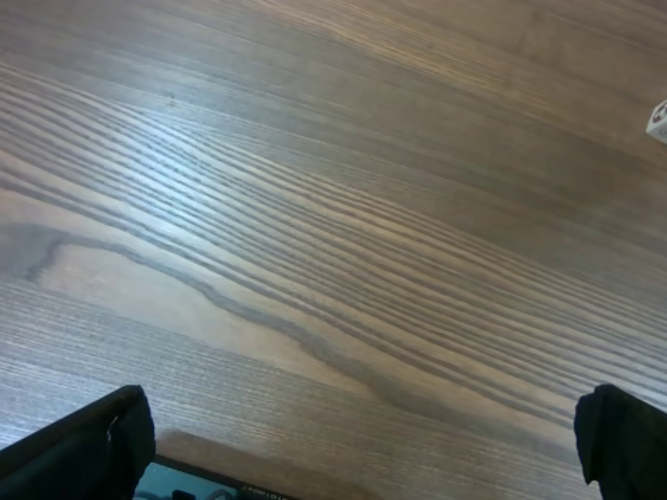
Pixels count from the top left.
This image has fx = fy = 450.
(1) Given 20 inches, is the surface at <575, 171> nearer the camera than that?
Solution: yes
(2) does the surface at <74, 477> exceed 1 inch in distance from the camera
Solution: yes
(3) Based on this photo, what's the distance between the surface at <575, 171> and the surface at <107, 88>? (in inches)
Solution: 15.5 inches
